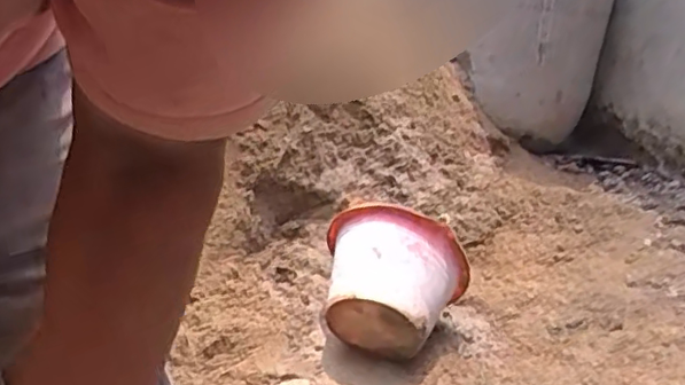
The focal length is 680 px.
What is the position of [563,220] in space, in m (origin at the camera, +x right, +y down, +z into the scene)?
(0.631, 0.081, 1.980)

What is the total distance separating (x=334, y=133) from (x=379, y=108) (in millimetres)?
173

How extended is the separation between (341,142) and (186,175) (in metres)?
1.39

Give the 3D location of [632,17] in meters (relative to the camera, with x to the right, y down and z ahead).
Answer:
(1.103, -0.666, 2.662)

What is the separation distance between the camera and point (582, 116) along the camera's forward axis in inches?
106.47

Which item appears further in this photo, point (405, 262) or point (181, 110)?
point (405, 262)

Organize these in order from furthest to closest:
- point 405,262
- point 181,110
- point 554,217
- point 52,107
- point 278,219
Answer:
point 554,217
point 278,219
point 405,262
point 52,107
point 181,110

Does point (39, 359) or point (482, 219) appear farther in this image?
point (482, 219)

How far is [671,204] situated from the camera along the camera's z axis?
207.9cm

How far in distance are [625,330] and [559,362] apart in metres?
0.20

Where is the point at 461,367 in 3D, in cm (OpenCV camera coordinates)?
(23.3, 34.3, 134.6)

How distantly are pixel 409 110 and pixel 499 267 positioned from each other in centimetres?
54.5

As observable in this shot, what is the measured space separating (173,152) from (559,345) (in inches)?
47.62

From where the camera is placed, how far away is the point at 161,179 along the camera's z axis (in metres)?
0.40

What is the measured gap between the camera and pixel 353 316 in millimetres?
1283

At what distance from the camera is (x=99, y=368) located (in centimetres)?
37.8

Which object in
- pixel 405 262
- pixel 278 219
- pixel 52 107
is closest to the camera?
pixel 52 107

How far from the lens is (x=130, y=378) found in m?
0.38

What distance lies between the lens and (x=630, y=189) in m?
2.26

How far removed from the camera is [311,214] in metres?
1.68

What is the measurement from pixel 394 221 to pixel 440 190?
45.0 centimetres

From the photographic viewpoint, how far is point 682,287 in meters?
1.63
